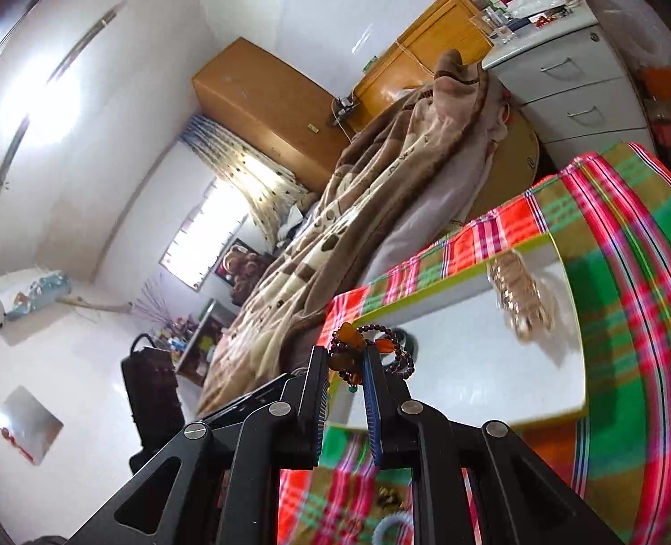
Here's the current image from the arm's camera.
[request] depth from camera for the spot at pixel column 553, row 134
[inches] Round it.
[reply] 21 in.
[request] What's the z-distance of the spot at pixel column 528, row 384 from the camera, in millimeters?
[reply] About 156 mm from the camera.
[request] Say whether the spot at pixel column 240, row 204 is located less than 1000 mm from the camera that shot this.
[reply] no
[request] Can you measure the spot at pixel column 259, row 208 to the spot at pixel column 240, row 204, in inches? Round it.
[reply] Estimated: 9 in.
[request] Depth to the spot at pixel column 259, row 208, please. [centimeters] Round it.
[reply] Looks like 255 cm.
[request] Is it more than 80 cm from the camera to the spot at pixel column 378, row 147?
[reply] yes
